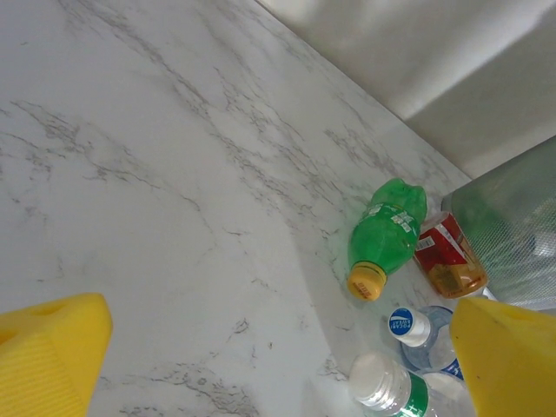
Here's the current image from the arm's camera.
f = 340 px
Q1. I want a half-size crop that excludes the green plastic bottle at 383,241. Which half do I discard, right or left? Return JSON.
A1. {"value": "right"}

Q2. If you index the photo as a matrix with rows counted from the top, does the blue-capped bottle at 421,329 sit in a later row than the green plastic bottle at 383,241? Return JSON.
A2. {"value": "yes"}

